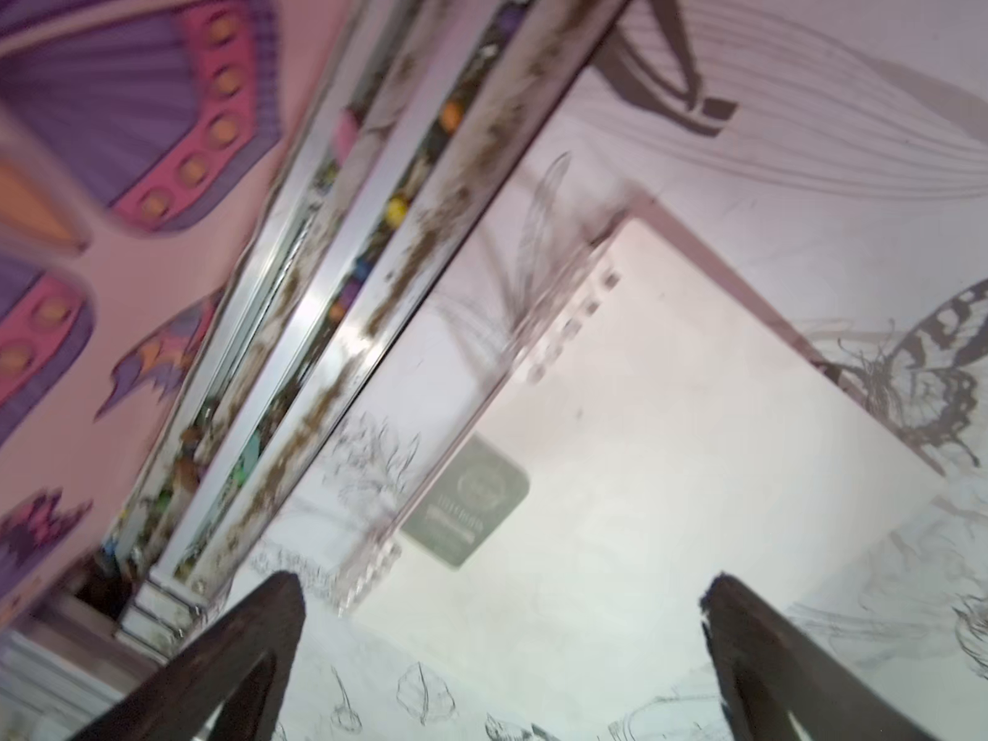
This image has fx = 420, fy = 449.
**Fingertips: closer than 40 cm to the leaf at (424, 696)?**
Yes

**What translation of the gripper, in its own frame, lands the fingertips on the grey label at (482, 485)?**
Left 0.9 cm / down 2.5 cm / forward 6.3 cm

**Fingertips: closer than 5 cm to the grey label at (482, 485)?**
No

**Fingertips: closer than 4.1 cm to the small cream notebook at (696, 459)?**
No

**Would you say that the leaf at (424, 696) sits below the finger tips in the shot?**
Yes

